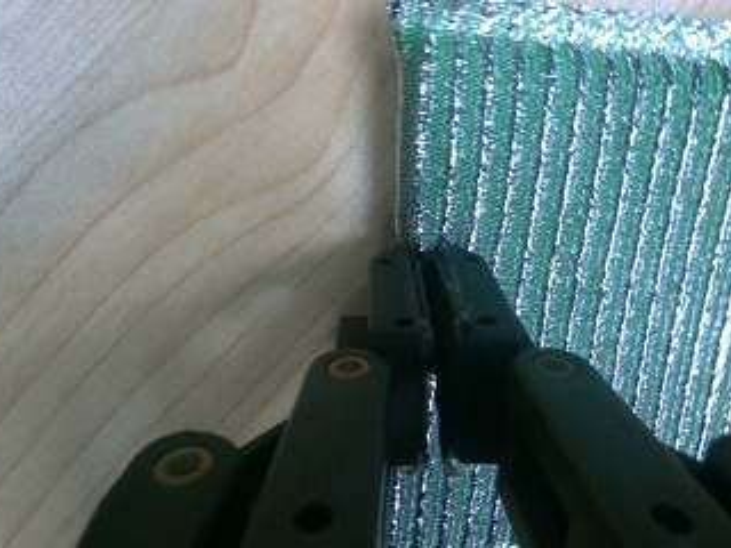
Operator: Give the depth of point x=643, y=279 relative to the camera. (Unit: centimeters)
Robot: approximately 11.1 cm
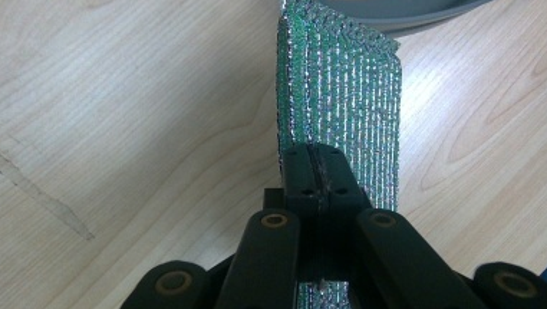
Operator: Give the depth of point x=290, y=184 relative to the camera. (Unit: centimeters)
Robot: approximately 8.7 cm
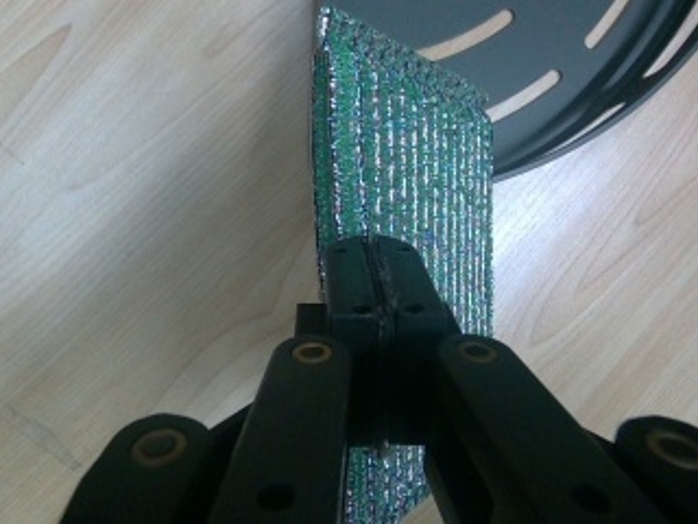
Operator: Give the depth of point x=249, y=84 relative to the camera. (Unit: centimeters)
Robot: approximately 22.9 cm
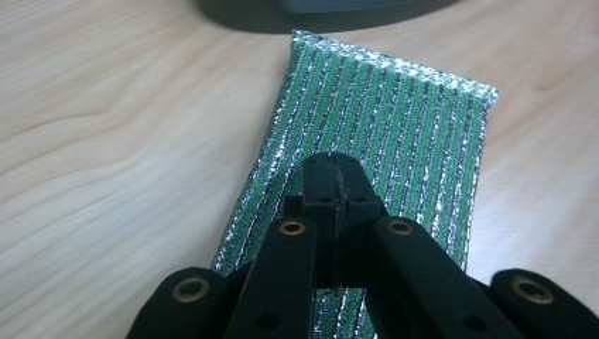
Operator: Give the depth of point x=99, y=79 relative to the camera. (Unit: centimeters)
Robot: approximately 13.8 cm
